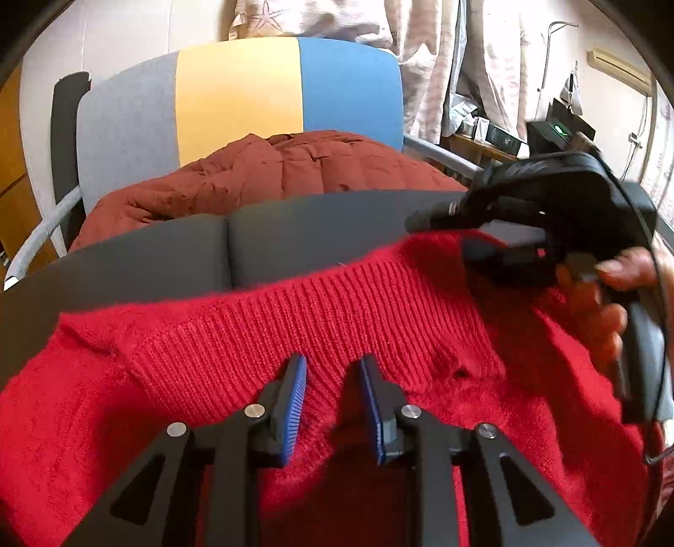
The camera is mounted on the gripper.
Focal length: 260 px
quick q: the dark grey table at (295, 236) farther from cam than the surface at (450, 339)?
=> yes
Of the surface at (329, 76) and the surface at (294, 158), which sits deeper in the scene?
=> The surface at (329, 76) is deeper.
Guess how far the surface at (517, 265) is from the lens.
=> Depth: 14.4 cm.
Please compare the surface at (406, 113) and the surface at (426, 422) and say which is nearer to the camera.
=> The surface at (426, 422) is closest.
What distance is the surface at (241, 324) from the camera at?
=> Somewhere near 11.8 cm.
